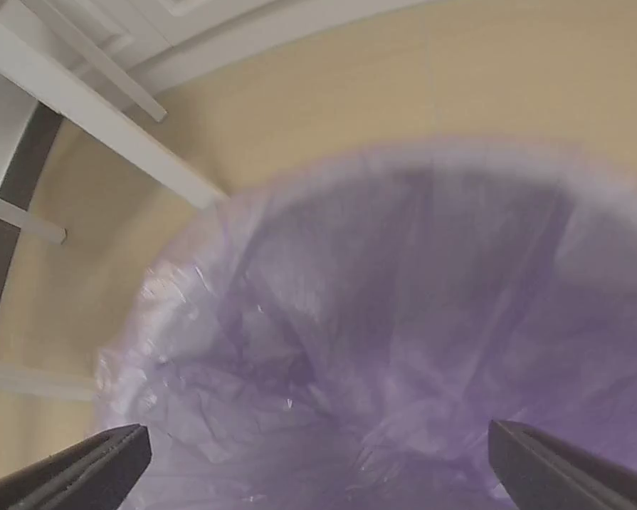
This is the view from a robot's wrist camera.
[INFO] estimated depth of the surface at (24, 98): 79.6 centimetres
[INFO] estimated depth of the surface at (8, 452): 54.3 centimetres
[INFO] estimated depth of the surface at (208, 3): 47.7 centimetres
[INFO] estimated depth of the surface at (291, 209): 13.6 centimetres
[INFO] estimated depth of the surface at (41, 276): 66.2 centimetres
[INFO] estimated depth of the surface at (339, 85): 48.0 centimetres
